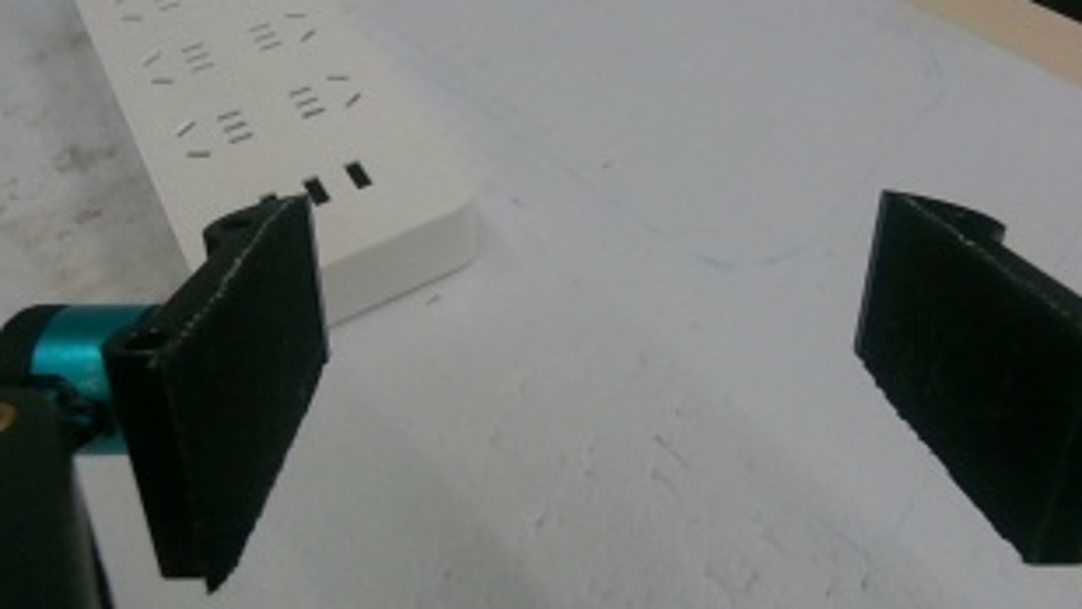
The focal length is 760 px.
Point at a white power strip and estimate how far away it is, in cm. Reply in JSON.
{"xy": [267, 106], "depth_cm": 25.8}
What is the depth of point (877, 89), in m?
0.320
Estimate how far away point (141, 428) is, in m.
0.071
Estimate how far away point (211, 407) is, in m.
0.078
